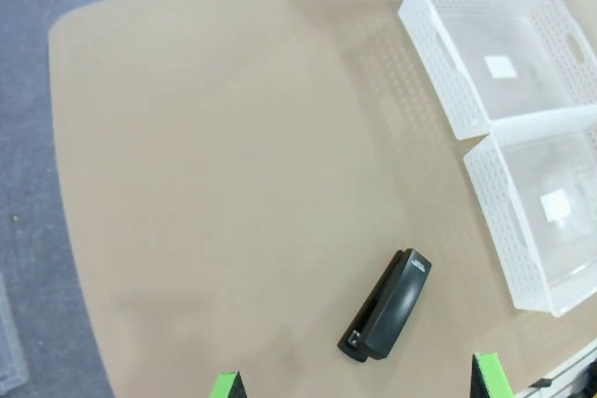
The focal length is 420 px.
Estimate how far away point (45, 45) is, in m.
1.210
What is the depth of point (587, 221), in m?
0.520
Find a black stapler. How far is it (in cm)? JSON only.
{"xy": [370, 337], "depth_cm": 36.5}
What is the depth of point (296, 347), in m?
0.397
